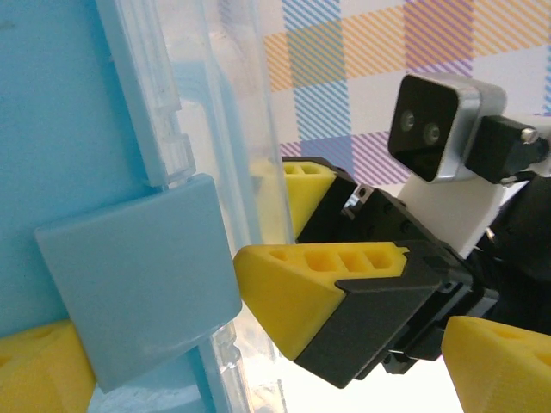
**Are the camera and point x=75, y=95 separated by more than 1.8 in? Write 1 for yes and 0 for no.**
1

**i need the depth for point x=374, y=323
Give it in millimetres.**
Roughly 115 mm

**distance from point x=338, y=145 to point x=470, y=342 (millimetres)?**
Roughly 509 mm

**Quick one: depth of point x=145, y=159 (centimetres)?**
Roughly 9.1 cm

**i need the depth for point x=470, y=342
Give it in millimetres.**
Roughly 82 mm

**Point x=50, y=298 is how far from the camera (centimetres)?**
Roughly 8.7 cm

